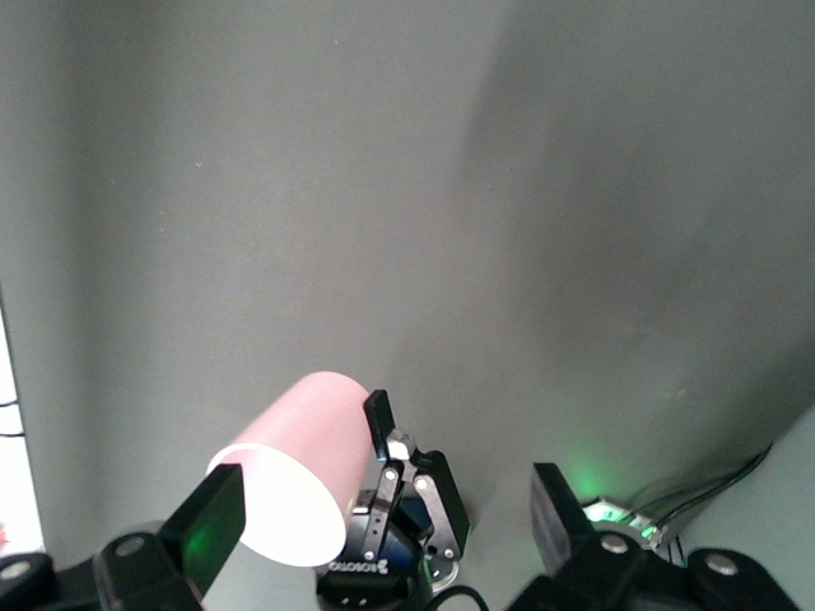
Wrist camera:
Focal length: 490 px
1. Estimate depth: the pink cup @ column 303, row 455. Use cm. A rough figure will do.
~24 cm
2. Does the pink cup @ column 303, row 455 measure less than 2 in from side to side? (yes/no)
No
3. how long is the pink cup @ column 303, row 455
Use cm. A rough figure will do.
~10 cm
